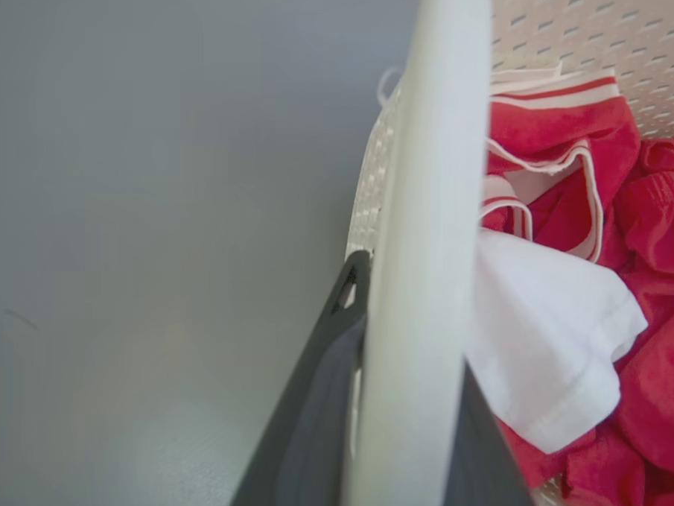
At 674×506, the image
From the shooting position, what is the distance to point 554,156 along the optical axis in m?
0.16

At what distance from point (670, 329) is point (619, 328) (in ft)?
0.08

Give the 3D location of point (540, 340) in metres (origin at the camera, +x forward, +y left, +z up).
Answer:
(0.125, -0.073, -0.032)

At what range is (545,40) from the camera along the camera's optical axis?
134mm

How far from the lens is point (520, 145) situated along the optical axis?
0.15m

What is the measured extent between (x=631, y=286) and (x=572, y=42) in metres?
0.11

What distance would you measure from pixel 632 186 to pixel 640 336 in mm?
72

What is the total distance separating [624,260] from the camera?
163mm

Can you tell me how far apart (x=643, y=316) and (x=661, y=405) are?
0.04 m

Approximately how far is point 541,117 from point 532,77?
0.02 metres

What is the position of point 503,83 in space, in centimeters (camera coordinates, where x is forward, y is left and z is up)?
(15.2, -7.3, 7.5)

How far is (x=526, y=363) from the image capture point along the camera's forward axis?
0.13 m

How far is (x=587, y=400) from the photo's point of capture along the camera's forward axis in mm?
121

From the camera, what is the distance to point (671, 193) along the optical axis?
153mm

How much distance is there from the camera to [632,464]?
5.30 inches

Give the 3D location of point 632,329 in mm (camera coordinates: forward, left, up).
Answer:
(138, -121, -32)

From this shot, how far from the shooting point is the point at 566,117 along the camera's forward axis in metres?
0.15

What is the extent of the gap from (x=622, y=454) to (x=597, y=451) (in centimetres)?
1.1
